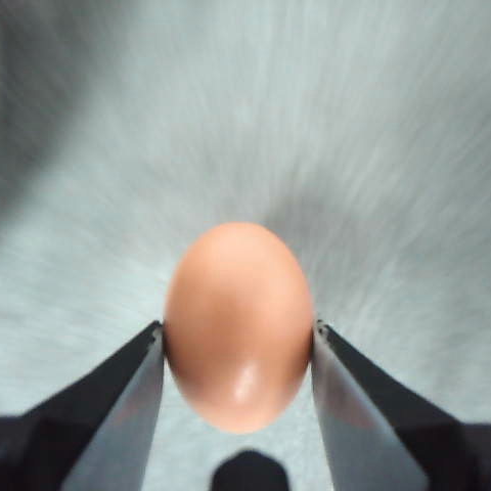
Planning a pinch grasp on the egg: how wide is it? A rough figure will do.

4 centimetres

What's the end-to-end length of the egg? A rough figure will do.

6 centimetres

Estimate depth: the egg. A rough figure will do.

11 centimetres

